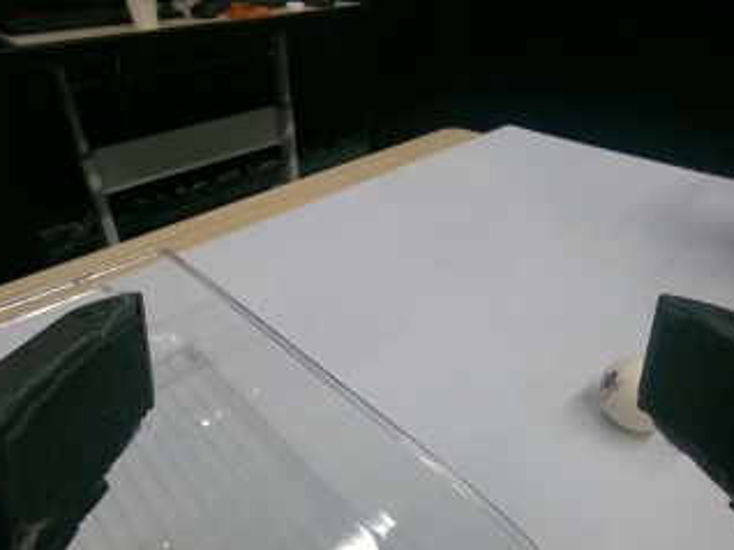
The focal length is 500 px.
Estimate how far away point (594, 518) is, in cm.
23.7
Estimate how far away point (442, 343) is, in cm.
34.5
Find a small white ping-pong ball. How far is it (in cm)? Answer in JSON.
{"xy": [622, 375], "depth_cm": 26.5}
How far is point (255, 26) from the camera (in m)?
1.305
